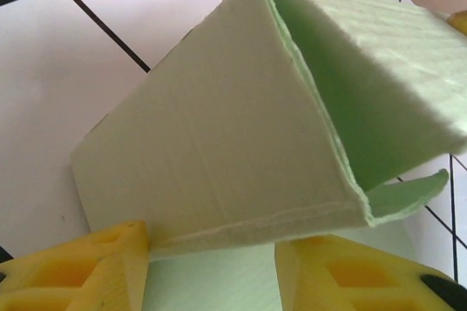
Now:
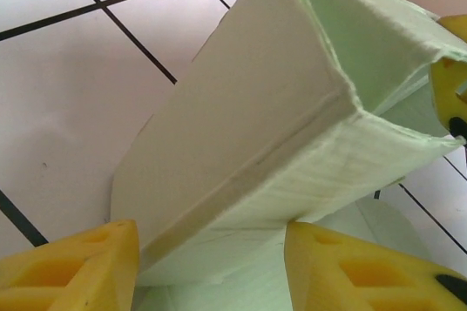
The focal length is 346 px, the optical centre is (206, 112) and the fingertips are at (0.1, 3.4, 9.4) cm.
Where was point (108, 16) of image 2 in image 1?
out of view
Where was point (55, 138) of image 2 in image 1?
[4, 131]
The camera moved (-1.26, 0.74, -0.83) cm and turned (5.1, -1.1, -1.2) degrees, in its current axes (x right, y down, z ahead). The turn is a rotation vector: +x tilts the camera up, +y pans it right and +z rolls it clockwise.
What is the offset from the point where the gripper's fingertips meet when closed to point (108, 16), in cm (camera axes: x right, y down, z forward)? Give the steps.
Same point in image 1: out of view, so can't triangulate
Depth ≈ 18.5 cm
Right of the camera = (x - centre x) × depth / focal length = (108 - 206) × 18.5 / 346 = -5.2 cm
Down from the camera = (y - centre y) × depth / focal length = (16 - 112) × 18.5 / 346 = -5.1 cm
From the fingertips = (right, down, depth) - fingertips = (-5.2, -5.1, 18.5) - (0.1, 3.4, 9.4) = (-5.3, -8.5, 9.1) cm
Would closing now pinch that exact spot? no
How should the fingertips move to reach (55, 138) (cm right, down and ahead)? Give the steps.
Same point in image 1: (4, 131)
Lens distortion: small
With the camera's turn undone = (4, 131) rotated by (-5.1, 1.1, 1.2) degrees = (11, 158)
Disparity in x = 11 - 55 = -44 px
Pixels from centre = 11 - 206 = -195 px
Depth = (focal length × move right - pixels from centre × move ahead) / disparity = (346 × (-1.26) - (-195) × (-0.83)) / (-44) = (-435.96 - 161.85) / (-44) = -597.81 / (-44) = 13.6 cm
Right of the camera = (x - centre x) × depth / focal length = (55 - 206) × 13.6 / 346 = -5.9 cm
Down from the camera = (y - centre y) × depth / focal length = (138 - 112) × 13.6 / 346 = 1.0 cm
From the fingertips = (right, down, depth) - fingertips = (-5.9, 1.0, 13.6) - (0.1, 3.4, 9.4) = (-6.0, -2.4, 4.2) cm
Would closing now pinch that exact spot? no
